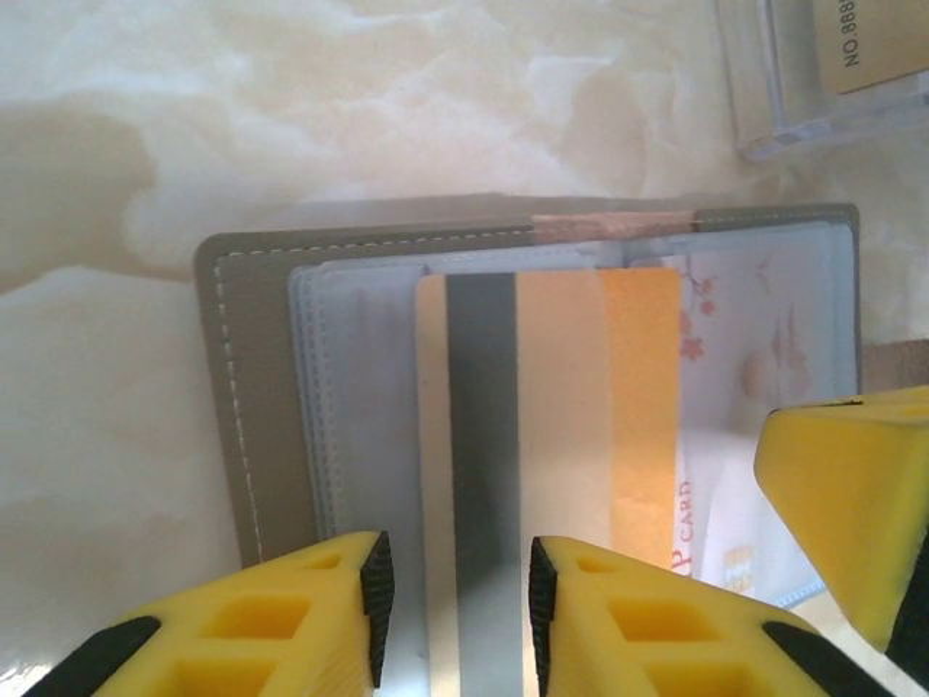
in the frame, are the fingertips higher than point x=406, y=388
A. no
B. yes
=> A. no
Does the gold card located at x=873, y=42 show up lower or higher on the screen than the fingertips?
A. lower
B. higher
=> B. higher
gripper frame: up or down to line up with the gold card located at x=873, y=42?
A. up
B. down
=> A. up
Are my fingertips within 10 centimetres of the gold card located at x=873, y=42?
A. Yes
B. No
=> B. No
